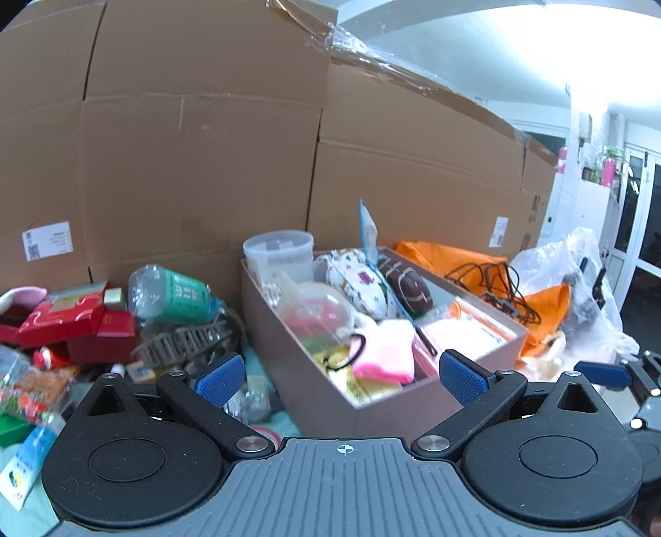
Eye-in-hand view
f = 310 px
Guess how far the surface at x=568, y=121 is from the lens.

Around 2.014 m.

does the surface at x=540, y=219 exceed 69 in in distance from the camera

no

